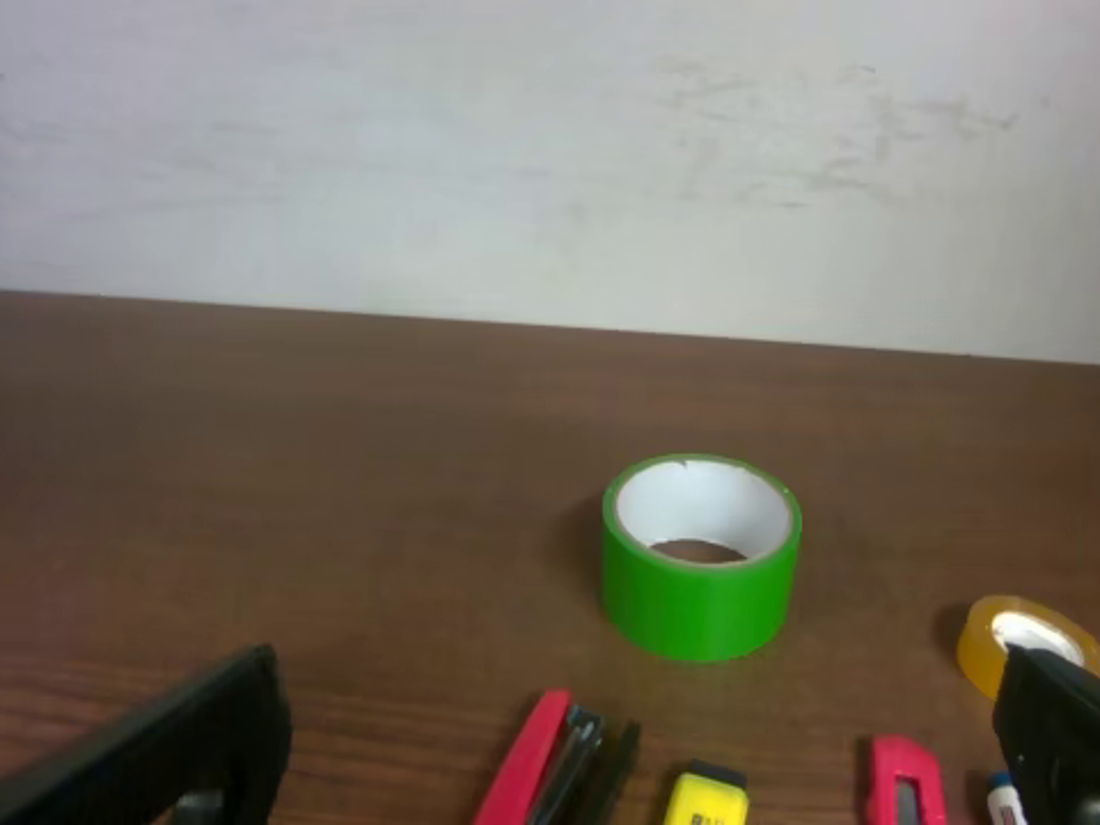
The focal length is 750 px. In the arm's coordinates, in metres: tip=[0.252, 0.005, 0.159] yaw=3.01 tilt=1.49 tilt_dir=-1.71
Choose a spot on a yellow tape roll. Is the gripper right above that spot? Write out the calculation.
Yellow tape roll: at (1009, 619)
Going straight down, the gripper lands: below the picture
Error right in the picture ≈ 0.166 m
Error up in the picture ≈ 0.174 m
Picture right, in the arm's axes = (cos(yaw), sin(yaw)) = (cos(3.01), sin(3.01)) = (-0.991, 0.131)
Picture up, in the arm's axes = (-sin(yaw), cos(yaw)) = (-0.131, -0.991)
Move = error right * picture right + error up * picture up = 0.166 * (-0.991, 0.131) + 0.174 * (-0.131, -0.991) = (-0.187, -0.151) m
Goal = tip + move = (0.252, 0.005) + (-0.187, -0.151) = (0.065, -0.146) m
Length of the move = sqrt((-0.187)^2 + (-0.151)^2) = 0.240 m
Lined up (within 0.02 m)? 0.240 >= 0.02, so no
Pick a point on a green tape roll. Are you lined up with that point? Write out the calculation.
Green tape roll: at (697, 610)
Going straight down, the gripper lands: below the picture
Error right in the picture ≈ 0.026 m
Error up in the picture ≈ 0.160 m
Picture right, in the arm's axes = (cos(yaw), sin(yaw)) = (cos(3.01), sin(3.01)) = (-0.991, 0.131)
Picture up, in the arm's axes = (-sin(yaw), cos(yaw)) = (-0.131, -0.991)
Move = error right * picture right + error up * picture up = 0.026 * (-0.991, 0.131) + 0.160 * (-0.131, -0.991) = (-0.047, -0.155) m
Goal = tip + move = (0.252, 0.005) + (-0.047, -0.155) = (0.205, -0.150) m
Length of the move = sqrt((-0.047)^2 + (-0.155)^2) = 0.162 m
Lined up (within 0.02 m)? 0.162 >= 0.02, so no
